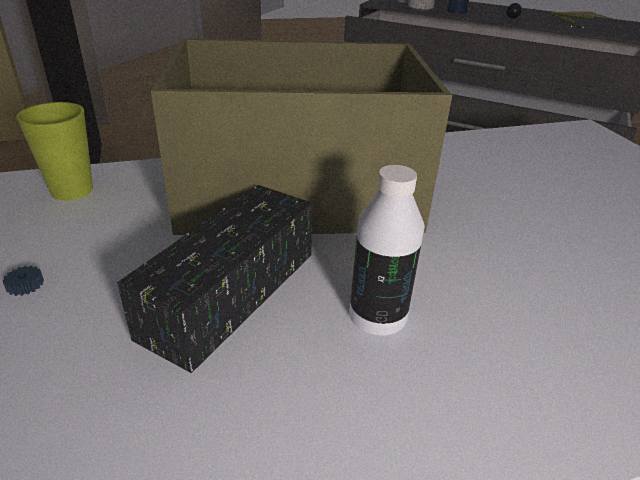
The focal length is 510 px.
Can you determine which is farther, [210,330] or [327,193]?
[327,193]

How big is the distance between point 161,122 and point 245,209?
0.400 feet

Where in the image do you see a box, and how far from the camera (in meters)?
[216,276], 0.426 meters

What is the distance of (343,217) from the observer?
596mm

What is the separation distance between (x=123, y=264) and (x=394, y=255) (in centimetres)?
29.9

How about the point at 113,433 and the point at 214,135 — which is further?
the point at 214,135

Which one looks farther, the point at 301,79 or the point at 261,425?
the point at 301,79

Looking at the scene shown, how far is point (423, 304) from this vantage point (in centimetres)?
51.2

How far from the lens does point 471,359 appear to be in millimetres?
454

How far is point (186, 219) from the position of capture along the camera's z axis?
22.92 inches

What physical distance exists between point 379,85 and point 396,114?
0.197 metres

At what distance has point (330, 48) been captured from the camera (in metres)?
0.672

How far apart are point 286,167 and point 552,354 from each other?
32.0cm

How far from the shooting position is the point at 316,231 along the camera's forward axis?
60.4cm

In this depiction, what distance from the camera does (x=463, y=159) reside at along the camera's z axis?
78.8 cm

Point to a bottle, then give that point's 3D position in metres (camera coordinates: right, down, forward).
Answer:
(387, 254), at (0.056, 0.012, 0.421)

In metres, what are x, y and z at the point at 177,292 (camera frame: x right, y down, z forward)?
(-0.114, 0.042, 0.408)

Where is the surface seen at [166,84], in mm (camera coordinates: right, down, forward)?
(-161, -163, 534)

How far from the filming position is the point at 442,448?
38.1 centimetres
